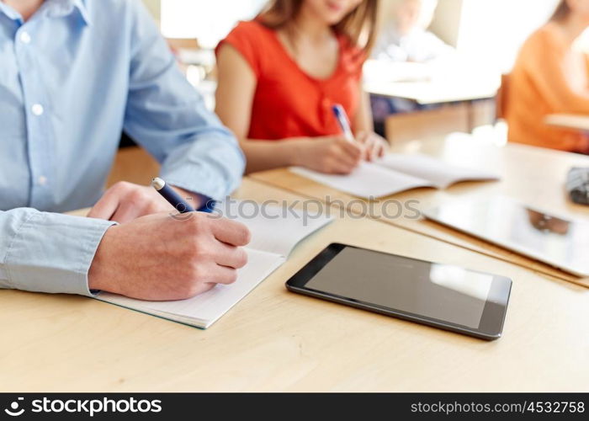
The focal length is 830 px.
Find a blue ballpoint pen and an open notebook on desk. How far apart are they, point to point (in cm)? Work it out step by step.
Blue ballpoint pen: at (171, 196), depth ~ 78.3 cm
Open notebook on desk: at (257, 269), depth ~ 83.7 cm
Offset across the image ~ 10.7 cm
Depth offset = 83.7 - 78.3 = 5.4 cm
Total distance = sqrt(offset across the image**2 + depth offset**2) = sqrt(10.7**2 + 5.4**2) = 12.0 cm
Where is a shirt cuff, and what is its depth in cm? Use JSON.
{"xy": [53, 253], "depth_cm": 77.8}
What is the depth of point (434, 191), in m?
1.17
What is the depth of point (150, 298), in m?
0.77
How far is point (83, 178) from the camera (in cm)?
111.7
